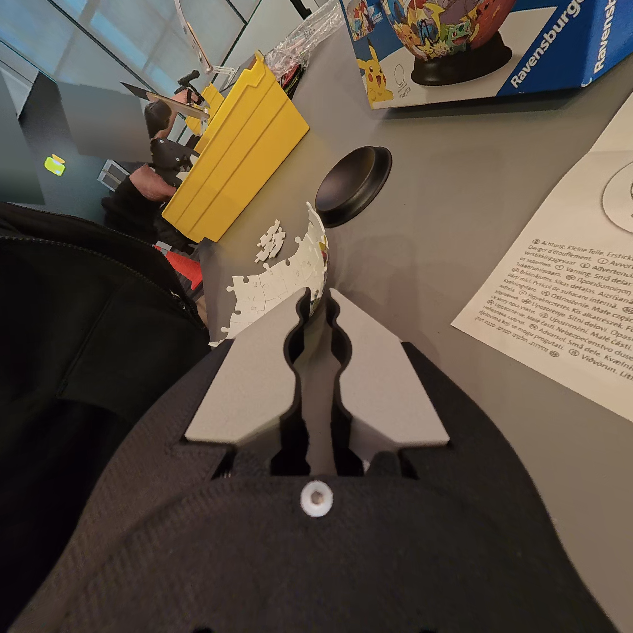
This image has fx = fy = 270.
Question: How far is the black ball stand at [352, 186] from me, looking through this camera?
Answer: around 240 mm

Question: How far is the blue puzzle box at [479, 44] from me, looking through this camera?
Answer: around 155 mm

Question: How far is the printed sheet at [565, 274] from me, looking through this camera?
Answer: around 115 mm

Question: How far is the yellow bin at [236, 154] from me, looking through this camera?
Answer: around 417 mm

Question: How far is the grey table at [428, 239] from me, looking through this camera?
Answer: around 173 mm

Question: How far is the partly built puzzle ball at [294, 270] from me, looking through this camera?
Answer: around 248 mm

